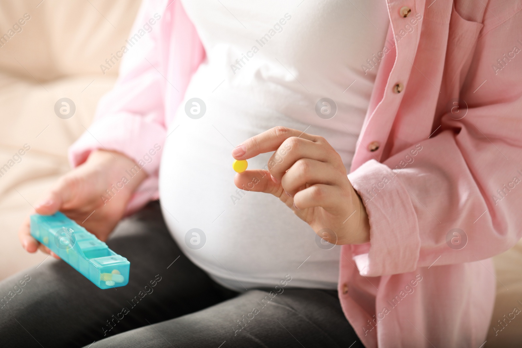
Operator: How far are point (335, 63) and the blue pill organizer at (81, 249) from each other?
Robot: about 0.33 metres
Operator: How far are point (506, 150) and point (300, 36) from each other?
Robot: about 0.24 metres
Operator: please estimate depth for point (300, 36)
Robot: about 0.56 metres
Operator: Need depth of point (466, 81) from the camera.
Robot: about 0.56 metres
Operator: the depth at the blue pill organizer?
Robot: about 0.54 metres
